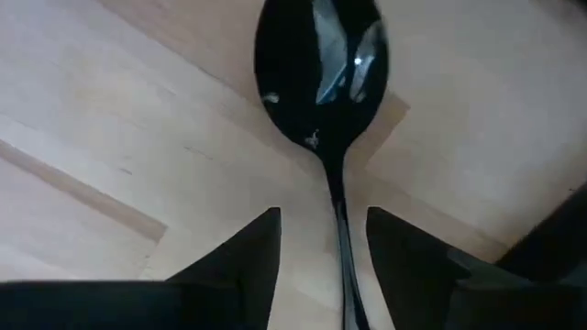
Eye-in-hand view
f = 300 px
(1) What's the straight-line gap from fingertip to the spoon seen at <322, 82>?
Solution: The distance separating the spoon seen at <322, 82> from the fingertips is 4.8 centimeters.
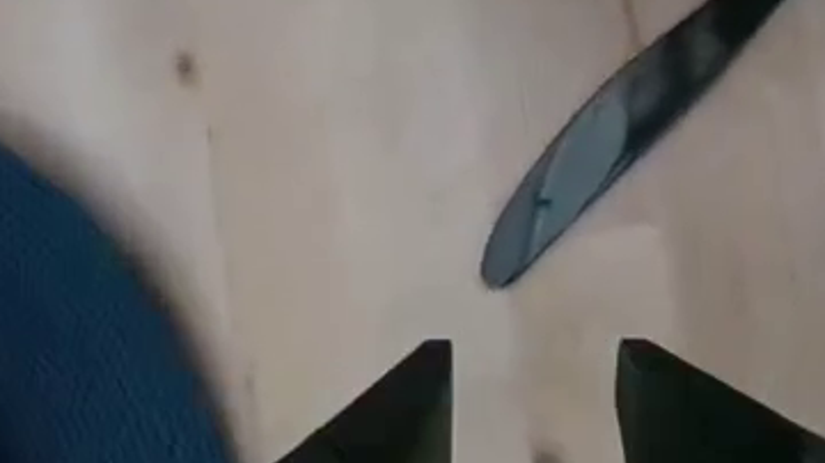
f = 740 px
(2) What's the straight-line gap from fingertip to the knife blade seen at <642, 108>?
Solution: The distance separating the knife blade seen at <642, 108> from the fingertips is 10.9 centimeters.
